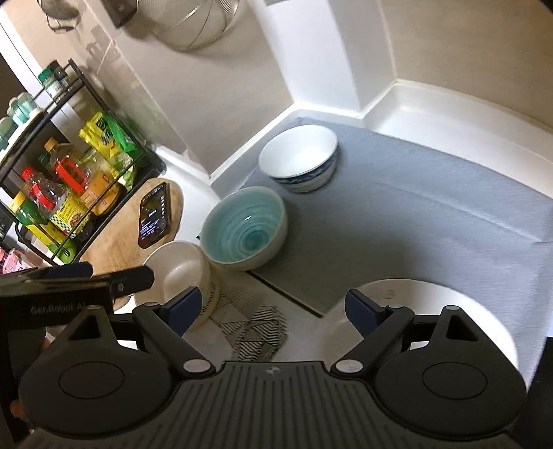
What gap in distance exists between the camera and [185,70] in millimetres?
311

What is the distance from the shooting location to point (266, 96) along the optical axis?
1.361 feet

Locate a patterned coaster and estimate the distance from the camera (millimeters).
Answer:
(255, 324), 294 millimeters

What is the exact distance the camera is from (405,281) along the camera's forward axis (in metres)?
0.23

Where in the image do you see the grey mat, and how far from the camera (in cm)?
(414, 214), 28.6 cm

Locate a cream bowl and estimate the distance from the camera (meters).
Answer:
(179, 269), 0.379 meters

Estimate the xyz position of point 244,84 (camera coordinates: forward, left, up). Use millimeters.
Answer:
(378, 42, 240)

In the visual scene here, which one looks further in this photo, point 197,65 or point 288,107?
point 288,107

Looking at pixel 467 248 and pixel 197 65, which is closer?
pixel 467 248

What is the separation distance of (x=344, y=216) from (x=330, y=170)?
0.07 metres

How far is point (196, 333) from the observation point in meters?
0.32

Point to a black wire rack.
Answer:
(153, 166)

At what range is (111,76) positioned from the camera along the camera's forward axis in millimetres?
344

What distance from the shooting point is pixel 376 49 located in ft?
1.08

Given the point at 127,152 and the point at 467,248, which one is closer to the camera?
the point at 467,248

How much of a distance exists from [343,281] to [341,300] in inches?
1.03

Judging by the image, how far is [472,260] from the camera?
0.22 m

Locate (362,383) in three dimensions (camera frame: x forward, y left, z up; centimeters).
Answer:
(4.9, -2.1, -3.5)

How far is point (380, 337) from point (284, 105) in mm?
463

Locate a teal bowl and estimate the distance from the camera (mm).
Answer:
[245,231], 381 mm

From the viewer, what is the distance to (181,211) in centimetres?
48.7

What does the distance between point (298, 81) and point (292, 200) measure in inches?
8.63

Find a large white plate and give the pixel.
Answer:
(432,311)
